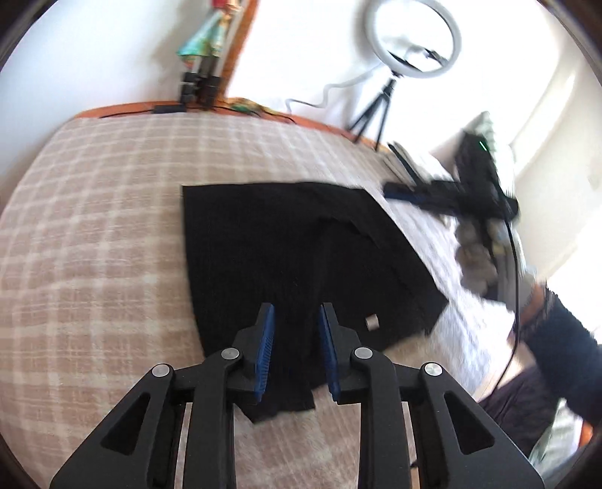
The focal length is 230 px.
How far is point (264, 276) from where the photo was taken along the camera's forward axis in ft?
0.628

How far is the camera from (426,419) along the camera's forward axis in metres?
0.048

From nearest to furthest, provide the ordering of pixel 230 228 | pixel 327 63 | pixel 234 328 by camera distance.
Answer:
pixel 234 328 < pixel 230 228 < pixel 327 63

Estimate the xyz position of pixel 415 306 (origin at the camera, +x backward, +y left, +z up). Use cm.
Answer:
(-24.0, -13.9, -6.8)

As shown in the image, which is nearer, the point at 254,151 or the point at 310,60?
the point at 254,151

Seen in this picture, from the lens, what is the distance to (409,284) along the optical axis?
257 millimetres

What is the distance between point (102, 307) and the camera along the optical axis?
0.414ft

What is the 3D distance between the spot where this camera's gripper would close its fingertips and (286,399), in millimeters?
72

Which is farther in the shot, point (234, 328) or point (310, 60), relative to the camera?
point (310, 60)

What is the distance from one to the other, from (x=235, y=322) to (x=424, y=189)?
23.0 centimetres

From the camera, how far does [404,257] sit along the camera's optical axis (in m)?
0.284

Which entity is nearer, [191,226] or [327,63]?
[191,226]

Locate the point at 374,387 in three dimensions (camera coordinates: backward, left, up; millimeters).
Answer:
(-60, -24, -43)

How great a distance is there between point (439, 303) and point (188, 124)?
472mm

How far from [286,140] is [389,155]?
0.266m

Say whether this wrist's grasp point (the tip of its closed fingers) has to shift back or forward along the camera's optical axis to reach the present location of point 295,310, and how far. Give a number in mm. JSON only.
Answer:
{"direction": "forward", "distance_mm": 53}

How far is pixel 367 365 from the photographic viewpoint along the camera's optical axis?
7.0 cm

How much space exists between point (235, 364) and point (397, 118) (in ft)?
2.496

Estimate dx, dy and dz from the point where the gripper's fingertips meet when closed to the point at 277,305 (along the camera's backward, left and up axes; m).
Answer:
(-0.049, 0.016, -0.010)

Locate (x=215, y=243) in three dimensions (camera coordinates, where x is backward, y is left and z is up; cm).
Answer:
(-19.1, 7.0, 0.5)

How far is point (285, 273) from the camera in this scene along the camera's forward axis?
20.1 cm

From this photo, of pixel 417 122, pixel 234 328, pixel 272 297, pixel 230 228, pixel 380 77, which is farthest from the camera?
pixel 417 122

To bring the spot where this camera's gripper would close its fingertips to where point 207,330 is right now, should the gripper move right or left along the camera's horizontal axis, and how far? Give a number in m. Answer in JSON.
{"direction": "left", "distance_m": 0.063}

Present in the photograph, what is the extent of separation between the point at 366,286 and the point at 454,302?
18.4 cm

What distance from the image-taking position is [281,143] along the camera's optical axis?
370mm

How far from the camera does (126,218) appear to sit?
17.9 centimetres

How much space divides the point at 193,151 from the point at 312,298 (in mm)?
250
